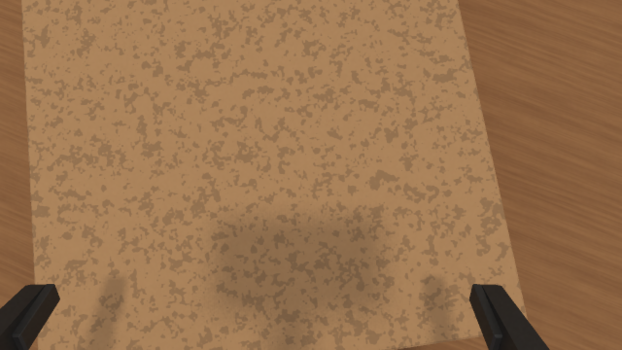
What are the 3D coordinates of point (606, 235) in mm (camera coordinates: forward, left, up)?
(238, -151, -31)

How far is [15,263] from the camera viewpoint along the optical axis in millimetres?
245

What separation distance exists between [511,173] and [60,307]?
0.216 meters

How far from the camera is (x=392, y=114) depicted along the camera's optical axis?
0.585 feet

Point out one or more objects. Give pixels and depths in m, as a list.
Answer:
- box (259,174): 0.176 m

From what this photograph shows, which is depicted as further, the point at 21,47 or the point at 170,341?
the point at 21,47

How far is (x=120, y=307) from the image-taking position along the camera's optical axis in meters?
0.170

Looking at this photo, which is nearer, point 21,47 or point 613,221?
point 613,221

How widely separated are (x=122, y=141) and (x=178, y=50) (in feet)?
0.138

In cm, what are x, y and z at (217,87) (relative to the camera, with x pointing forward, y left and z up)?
(18.2, 3.7, 3.4)

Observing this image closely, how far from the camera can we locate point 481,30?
25.9cm

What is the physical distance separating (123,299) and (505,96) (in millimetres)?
211

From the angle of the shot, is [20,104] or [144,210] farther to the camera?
[20,104]

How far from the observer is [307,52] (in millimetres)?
183

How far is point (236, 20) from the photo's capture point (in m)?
0.187

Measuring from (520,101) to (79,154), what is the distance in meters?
0.216

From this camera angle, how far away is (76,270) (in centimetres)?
17.2

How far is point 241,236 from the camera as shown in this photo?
172 millimetres
